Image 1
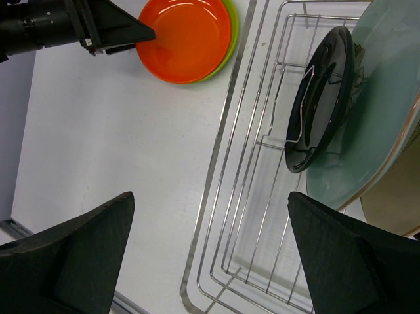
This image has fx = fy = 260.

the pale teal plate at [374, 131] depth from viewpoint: 17.8 cm
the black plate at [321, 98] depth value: 23.6 cm
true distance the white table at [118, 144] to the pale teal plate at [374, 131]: 43.2 cm
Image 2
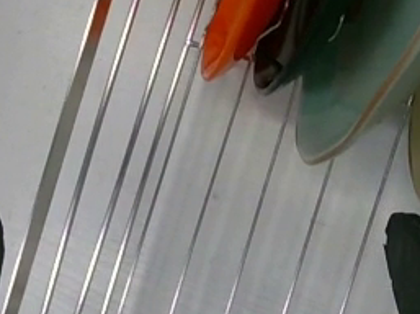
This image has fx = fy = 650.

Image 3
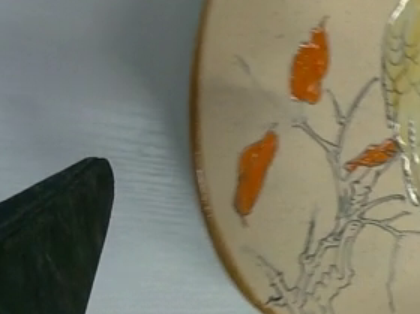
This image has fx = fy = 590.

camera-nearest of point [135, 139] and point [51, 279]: Point [51, 279]
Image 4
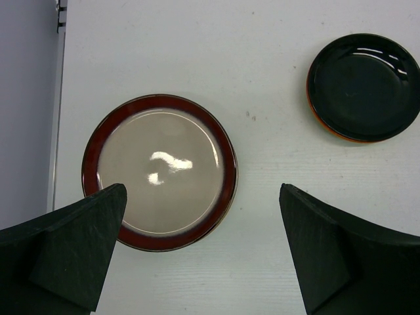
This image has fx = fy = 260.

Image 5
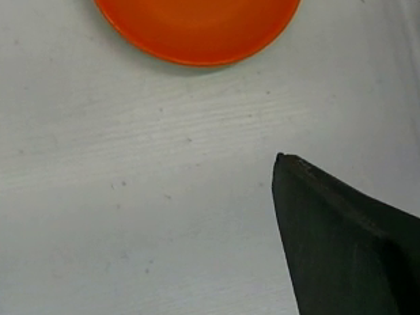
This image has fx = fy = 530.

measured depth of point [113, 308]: 34.3 cm
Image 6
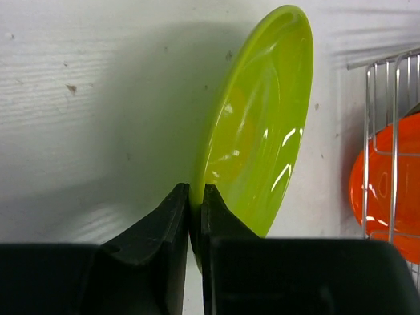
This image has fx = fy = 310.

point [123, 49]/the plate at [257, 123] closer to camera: Point [123, 49]
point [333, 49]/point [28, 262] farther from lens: Point [333, 49]
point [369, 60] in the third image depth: 19.2 cm
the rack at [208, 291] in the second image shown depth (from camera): 38.5 cm
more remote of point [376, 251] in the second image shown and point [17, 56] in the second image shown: Point [17, 56] in the second image shown
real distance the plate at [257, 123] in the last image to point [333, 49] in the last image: 12.3 cm
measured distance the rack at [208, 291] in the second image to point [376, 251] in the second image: 10.1 cm
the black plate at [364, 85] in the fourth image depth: 34.7 cm
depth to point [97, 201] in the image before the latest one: 34.3 cm
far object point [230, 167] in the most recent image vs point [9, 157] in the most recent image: Point [230, 167] in the most recent image
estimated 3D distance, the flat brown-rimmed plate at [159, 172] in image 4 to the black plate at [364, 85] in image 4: 30.5 cm
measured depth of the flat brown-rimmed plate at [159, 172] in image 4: 35.6 cm
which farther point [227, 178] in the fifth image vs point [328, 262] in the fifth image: Point [227, 178] in the fifth image
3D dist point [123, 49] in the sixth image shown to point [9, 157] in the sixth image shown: 6.8 cm
